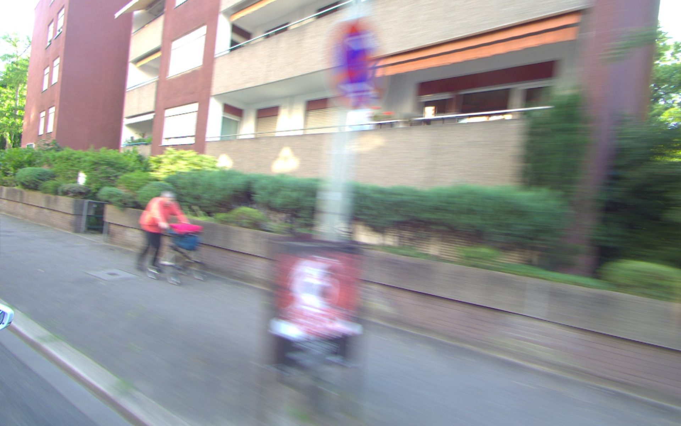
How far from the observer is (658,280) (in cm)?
328

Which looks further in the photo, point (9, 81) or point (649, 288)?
point (9, 81)

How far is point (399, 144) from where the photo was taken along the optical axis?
6884 mm

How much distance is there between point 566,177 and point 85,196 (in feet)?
38.3

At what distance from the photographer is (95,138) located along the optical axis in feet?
68.2

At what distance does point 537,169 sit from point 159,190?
6.83 metres

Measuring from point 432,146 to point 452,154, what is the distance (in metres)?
0.44

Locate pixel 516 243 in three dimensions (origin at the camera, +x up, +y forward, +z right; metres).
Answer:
(-0.25, 4.40, 2.20)

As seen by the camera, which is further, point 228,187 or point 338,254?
point 228,187

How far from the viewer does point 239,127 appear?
1317 centimetres

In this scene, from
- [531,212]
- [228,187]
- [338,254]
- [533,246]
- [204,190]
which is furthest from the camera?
[204,190]

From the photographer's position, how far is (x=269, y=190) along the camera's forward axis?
609cm

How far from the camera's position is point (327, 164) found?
8.14m

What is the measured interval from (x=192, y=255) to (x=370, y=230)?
10.1 feet

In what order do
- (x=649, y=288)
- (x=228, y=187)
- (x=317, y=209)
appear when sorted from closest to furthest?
(x=649, y=288)
(x=317, y=209)
(x=228, y=187)

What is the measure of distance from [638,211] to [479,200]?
12.8ft

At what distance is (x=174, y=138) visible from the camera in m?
14.2

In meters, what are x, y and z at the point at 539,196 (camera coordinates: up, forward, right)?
(0.31, 4.30, 2.43)

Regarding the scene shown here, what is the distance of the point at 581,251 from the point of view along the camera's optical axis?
435 centimetres

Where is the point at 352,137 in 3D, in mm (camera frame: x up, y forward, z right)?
(573, 2454, 70)

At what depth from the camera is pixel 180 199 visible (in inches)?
294

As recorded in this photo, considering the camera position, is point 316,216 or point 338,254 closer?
point 338,254

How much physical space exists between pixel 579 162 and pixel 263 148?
25.2 ft
